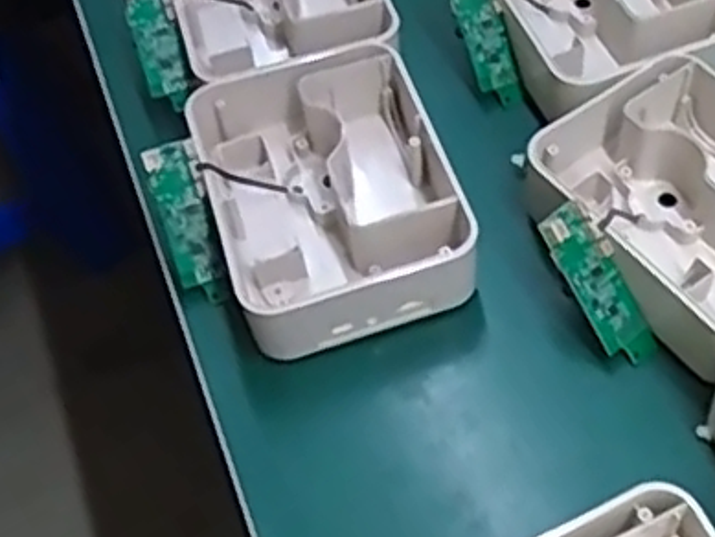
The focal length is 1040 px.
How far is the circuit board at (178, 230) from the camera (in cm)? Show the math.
Edge pixels: (165, 143), (211, 301)
True size: about 7.0 cm
Apparent size = sqrt((211 - 165)^2 + (301 - 143)^2) = 165 px
Depth = focal length * true size / apparent size = 1040 * 7.0 / 165 = 44.1 cm
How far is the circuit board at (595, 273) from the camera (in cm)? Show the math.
Edge pixels: (555, 209), (642, 359)
True size: about 6.9 cm
Apparent size = sqrt((642 - 555)^2 + (359 - 209)^2) = 173 px
Depth = focal length * true size / apparent size = 1040 * 6.9 / 173 = 41.5 cm
